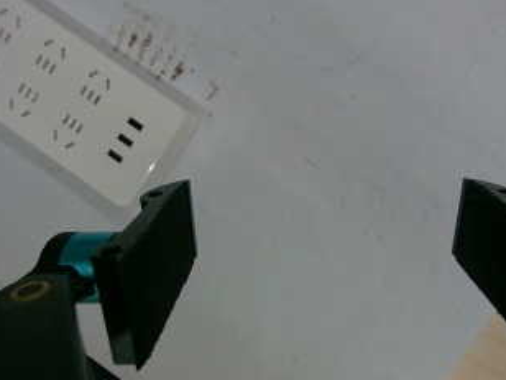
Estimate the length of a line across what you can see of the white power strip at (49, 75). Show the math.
Actual size ≈ 8.4 cm
Edges: (13, 129), (76, 36)
Size in the image = √((76 - 13)² + (129 - 36)²) = 112 px
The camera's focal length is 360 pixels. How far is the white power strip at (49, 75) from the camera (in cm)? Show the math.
Distance from the camera = focal length × actual size / size in the image = 360 × 8.4 / 112 = 27.0 cm
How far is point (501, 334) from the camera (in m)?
0.274
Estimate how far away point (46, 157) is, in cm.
29.3
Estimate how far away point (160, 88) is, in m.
0.285
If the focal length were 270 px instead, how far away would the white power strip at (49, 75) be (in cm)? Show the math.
Distance from the camera = focal length × actual size / size in the image = 270 × 8.4 / 112 = 20.2 cm
